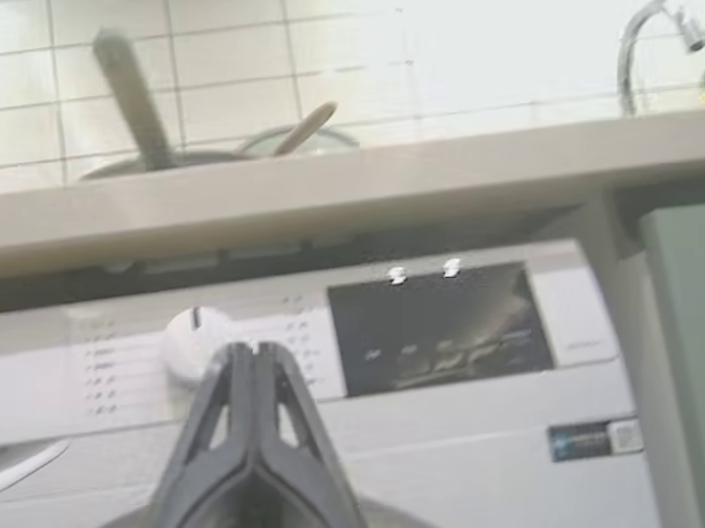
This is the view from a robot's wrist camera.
Guess how far the point at x=84, y=312 is from the lens. Use centimetres. No need to be exact. Write numbers in words.
Answer:
Forty-three centimetres.
So how far away from us is the point at x=246, y=215 in this picture? Use centimetres. No need to be exact. Write numbers in words.
Answer:
Forty-two centimetres.
Estimate the real-world distance between the point at x=492, y=456 and the point at x=84, y=312. Use centimetres. No need to be exact. Write numbers in words.
Answer:
Twenty-nine centimetres.
If you stretched a string from the point at x=246, y=215 straight to the point at x=257, y=246, how long would it be? Use centimetres. No need to be exact. Write numbers in words.
Answer:
Four centimetres.
camera distance: the point at x=56, y=167 less than the point at x=257, y=246? (Y/N)
Answer:
N.
depth from camera for the point at x=515, y=227
Use centimetres. No need to be exact. Write numbers in words.
Answer:
Fifty centimetres.
